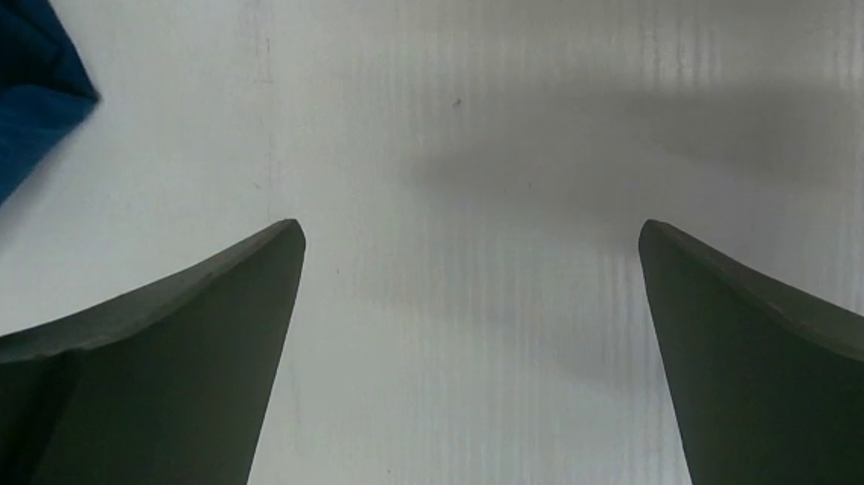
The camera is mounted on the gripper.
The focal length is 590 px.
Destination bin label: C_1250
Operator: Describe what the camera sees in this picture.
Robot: Two dark gripper fingers reach in from the lower left and lower right over a pale, mostly bare surface with a few small marks and soft shadows. A piece of dark blue fabric pokes into view at the upper left.
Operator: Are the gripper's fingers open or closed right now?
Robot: Open, with a wide gap
Operator: Tell me how far the end effector's fingertips are from the spot at x=26, y=127. Give it in centimeters.
Robot: 24.3 cm, roughly.
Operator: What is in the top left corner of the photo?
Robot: It is part of a dark blue piece of fabric.
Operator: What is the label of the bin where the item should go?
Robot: C_1250
